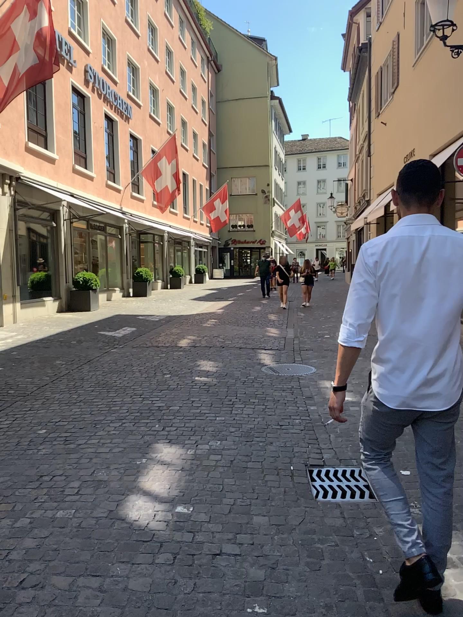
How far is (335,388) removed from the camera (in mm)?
2096

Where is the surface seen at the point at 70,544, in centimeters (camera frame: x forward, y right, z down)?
(250, -79, 116)

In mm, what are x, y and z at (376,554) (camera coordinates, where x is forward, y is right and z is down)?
(2439, 680, 1172)

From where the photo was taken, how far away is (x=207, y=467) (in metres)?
3.46

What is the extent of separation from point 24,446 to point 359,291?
3.07 meters

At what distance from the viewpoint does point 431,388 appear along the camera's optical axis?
190 centimetres

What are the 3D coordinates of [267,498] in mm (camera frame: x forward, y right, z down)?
(3012, 206, 1123)

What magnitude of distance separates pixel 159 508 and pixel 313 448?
1423 mm

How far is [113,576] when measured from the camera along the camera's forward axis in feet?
7.36

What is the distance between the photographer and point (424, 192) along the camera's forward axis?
76.1 inches

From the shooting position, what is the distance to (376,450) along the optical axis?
207 centimetres

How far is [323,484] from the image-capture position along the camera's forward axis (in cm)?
324

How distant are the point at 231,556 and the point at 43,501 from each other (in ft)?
4.08

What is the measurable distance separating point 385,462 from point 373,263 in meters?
0.82

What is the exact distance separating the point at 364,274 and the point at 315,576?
53.5 inches

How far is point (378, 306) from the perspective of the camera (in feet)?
6.43

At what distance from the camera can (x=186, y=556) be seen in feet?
7.86
